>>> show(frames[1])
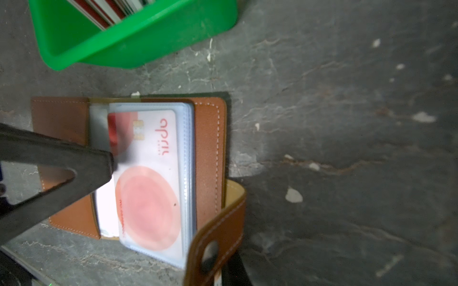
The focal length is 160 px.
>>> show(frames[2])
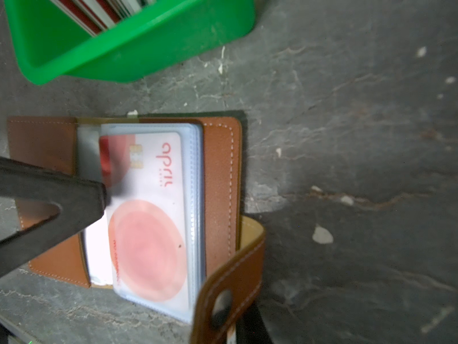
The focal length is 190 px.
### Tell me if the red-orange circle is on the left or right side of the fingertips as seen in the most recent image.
Left.

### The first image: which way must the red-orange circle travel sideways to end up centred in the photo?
Right.

